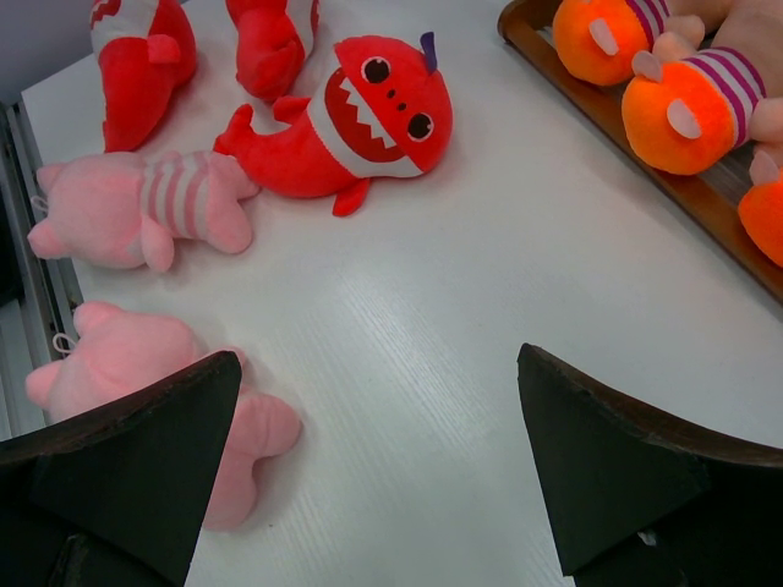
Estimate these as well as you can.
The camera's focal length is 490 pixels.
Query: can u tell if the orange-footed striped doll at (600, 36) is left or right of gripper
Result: Looks like right.
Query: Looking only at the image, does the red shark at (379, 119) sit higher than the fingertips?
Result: Yes.
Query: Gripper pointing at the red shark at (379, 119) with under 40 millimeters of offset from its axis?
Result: no
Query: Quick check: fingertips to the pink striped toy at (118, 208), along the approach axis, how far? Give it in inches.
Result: I'd say 9.5 inches.
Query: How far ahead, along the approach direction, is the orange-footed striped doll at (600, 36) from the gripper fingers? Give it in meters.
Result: The orange-footed striped doll at (600, 36) is 0.323 meters ahead.
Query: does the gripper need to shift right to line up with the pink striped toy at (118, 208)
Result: no
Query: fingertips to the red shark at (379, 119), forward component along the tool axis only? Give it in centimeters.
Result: Close to 28.5 centimeters.
